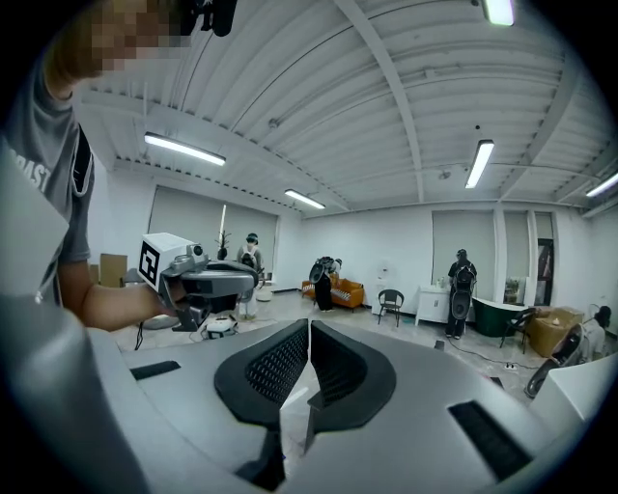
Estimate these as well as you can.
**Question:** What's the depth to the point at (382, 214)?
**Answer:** 3.61 m.

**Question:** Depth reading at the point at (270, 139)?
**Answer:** 1.75 m.

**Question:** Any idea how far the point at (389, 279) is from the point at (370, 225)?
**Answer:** 1.52 m.

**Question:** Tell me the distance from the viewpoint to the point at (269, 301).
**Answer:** 3.72 m.

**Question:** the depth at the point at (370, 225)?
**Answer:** 3.81 m.

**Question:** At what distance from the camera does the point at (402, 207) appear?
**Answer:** 3.29 m.

